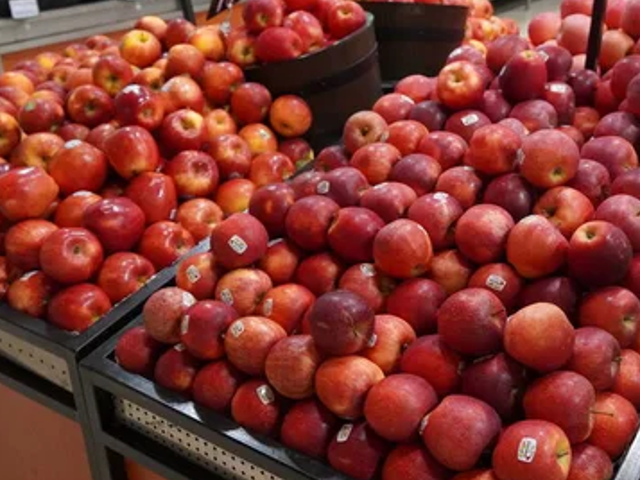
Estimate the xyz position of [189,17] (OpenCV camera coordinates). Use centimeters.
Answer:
(-43, -74, 267)

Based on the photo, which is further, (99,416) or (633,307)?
(99,416)

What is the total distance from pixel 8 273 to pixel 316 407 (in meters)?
0.86

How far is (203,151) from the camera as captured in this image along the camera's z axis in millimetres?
2033

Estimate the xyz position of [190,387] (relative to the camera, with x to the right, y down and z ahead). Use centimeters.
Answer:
(-23, 27, 143)

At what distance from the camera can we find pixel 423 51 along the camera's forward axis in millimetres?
2783

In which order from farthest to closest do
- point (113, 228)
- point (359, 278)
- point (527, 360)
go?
point (113, 228) → point (359, 278) → point (527, 360)

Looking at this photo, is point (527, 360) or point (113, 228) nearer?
point (527, 360)

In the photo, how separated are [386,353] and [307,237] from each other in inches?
13.0

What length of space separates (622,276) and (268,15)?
139 centimetres

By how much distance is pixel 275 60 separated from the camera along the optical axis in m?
2.24

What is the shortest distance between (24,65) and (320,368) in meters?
1.83

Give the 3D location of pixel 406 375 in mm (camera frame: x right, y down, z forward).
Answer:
(136, 214, 1232)

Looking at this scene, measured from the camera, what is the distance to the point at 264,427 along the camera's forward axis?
4.34 ft

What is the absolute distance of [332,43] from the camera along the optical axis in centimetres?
230

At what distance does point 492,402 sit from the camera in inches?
47.1

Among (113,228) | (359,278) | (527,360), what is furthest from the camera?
(113,228)

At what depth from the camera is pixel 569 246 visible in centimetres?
131

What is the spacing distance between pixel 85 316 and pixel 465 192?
0.80m

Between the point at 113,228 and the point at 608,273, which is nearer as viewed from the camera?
the point at 608,273

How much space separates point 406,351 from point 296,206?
0.39m

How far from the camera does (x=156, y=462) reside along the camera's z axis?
150 centimetres

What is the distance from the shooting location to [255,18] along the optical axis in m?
2.32
